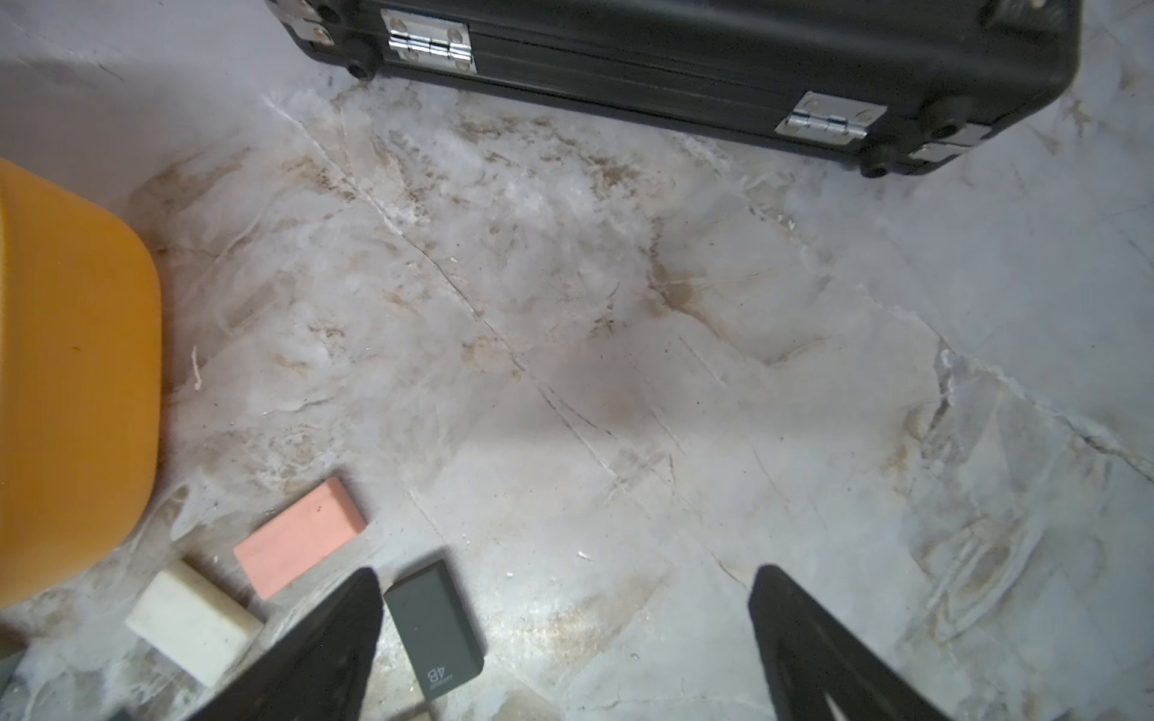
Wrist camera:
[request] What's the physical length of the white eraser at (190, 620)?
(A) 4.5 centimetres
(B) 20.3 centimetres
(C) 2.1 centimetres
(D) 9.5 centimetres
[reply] A
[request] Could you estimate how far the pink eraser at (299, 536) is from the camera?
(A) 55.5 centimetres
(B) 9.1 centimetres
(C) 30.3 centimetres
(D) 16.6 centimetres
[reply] D
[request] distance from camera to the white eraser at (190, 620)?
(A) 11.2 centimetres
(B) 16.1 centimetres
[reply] B
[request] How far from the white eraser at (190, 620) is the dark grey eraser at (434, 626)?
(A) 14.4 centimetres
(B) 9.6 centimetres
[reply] B
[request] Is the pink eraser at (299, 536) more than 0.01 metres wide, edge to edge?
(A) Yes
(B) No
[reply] A
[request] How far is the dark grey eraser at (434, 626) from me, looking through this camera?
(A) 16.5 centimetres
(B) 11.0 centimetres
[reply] A
